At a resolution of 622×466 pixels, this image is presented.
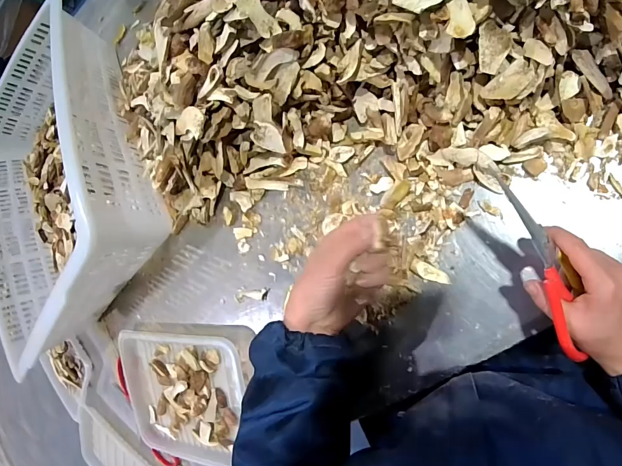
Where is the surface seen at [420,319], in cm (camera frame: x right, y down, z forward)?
(11.4, 9.0, 39.1)

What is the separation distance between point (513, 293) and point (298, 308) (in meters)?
0.21

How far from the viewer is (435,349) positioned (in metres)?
0.38

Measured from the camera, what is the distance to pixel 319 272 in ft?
1.08

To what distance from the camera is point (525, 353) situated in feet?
1.21

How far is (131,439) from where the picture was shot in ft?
2.06

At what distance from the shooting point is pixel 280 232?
46.4 centimetres

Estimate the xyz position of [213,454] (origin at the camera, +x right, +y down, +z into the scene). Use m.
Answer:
(-0.170, 0.336, 0.536)

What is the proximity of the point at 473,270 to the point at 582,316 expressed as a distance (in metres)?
0.13

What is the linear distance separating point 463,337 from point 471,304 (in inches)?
1.45

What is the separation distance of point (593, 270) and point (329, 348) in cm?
23.1

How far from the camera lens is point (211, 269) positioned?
513 millimetres

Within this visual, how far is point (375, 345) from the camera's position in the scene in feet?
1.37

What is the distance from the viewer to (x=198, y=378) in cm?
50.8

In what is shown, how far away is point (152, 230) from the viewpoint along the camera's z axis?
50.8cm

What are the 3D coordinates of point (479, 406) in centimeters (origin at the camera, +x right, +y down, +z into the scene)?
(11.9, 12.4, 24.3)

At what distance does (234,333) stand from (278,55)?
13.57 inches

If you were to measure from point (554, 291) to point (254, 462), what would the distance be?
0.33 metres
